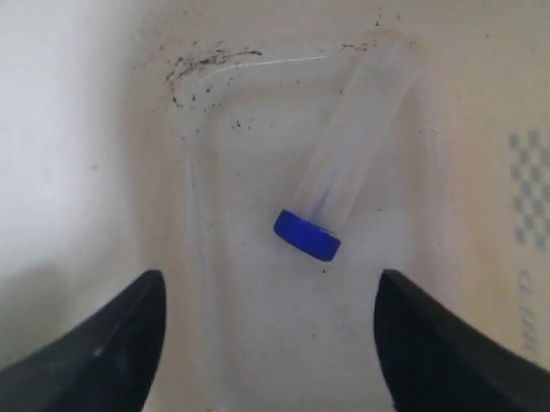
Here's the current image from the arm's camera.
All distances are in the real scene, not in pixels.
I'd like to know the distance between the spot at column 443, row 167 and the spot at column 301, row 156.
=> 7.5 cm
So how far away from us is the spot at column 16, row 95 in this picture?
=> 12.1 cm
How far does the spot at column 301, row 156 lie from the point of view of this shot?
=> 23.5 cm
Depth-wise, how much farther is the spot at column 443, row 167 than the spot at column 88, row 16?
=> 8.8 cm
